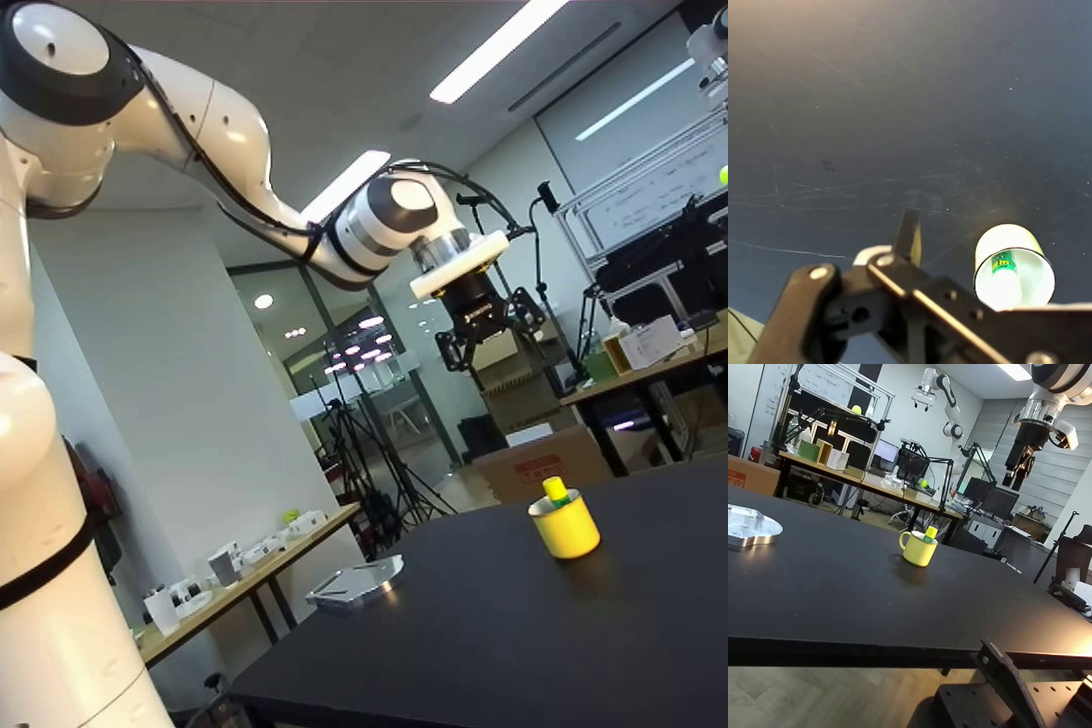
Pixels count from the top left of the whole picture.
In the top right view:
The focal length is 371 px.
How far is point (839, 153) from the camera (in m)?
0.48
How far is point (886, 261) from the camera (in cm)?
11.3
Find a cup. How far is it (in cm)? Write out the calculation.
Position in the image: (1011, 235)
Endpoints: (975, 269), (1049, 262)
Span in pixels = √((1049 - 975)² + (269 - 262)²) = 74 px
True span ≈ 8.5 cm
Depth = focal length × true span / span in pixels = 371 × 8.5 / 74 = 42.6 cm
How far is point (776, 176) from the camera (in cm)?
49.4
